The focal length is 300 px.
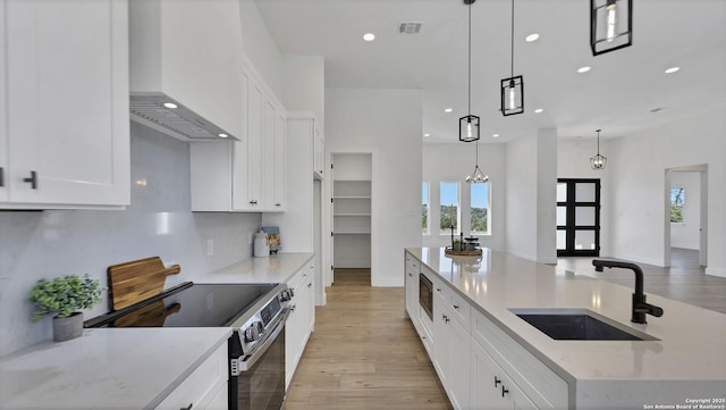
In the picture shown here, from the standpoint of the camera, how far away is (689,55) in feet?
13.2

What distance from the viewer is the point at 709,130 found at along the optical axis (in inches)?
244

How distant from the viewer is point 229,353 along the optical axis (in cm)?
119

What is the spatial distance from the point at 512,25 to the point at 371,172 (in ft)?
10.8

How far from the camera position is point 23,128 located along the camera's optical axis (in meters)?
0.73

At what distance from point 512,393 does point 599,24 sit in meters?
2.65

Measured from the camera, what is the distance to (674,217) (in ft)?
34.5

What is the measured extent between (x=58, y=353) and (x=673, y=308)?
2504 millimetres

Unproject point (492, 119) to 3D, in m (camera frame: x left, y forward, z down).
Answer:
(-3.06, 6.99, -2.01)

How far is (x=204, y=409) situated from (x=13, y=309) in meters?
0.70

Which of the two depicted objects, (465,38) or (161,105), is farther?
(465,38)

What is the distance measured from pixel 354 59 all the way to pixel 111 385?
14.5 feet

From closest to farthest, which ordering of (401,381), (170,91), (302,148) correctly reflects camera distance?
(170,91)
(401,381)
(302,148)

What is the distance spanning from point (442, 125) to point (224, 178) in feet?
21.1

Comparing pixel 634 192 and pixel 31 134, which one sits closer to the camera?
pixel 31 134

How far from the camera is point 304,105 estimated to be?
13.9 ft

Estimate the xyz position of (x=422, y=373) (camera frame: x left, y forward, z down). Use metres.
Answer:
(-0.51, 2.53, 1.43)

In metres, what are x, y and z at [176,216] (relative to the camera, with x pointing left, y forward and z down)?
(1.15, 1.83, 0.07)

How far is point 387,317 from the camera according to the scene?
3.80 meters

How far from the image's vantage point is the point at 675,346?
1002mm

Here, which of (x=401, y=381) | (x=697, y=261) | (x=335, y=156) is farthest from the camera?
(x=697, y=261)

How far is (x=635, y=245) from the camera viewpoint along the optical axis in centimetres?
786

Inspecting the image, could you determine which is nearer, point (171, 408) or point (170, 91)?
point (171, 408)
